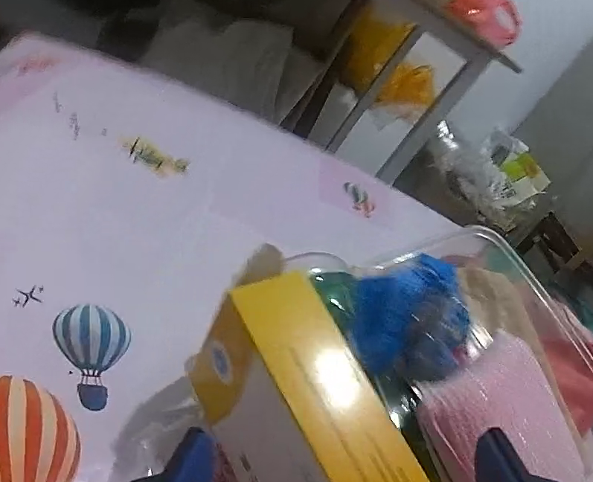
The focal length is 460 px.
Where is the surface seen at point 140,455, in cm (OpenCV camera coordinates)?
(-7.0, 9.0, 17.4)

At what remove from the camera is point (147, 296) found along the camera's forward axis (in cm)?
24.9

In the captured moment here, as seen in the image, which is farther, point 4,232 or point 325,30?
point 325,30

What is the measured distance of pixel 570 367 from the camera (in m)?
0.26

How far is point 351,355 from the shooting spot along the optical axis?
14.2 cm

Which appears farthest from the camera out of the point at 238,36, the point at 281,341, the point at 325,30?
the point at 325,30

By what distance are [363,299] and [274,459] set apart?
0.07 meters

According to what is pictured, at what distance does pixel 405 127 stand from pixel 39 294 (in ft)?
5.32

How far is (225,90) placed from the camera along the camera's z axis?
1.26 metres

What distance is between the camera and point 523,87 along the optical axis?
1969 mm

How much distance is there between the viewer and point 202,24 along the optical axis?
1180mm

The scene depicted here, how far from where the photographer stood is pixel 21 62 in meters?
0.40

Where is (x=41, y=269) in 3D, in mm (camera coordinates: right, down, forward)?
(-140, 10, 223)

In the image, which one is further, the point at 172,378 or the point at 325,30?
the point at 325,30

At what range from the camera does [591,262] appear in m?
1.24

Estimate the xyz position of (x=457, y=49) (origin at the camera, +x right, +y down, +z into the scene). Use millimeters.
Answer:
(283, -364, 753)

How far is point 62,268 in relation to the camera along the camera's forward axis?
0.23 m

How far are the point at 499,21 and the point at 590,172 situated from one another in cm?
100.9

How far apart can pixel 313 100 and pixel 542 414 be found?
1541 mm

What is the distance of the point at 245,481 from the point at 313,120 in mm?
1541

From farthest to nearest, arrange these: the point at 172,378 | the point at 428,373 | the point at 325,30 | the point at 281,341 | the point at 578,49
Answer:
the point at 578,49 → the point at 325,30 → the point at 172,378 → the point at 428,373 → the point at 281,341

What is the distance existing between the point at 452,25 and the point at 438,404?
0.77 metres

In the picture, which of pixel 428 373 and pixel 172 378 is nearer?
pixel 428 373
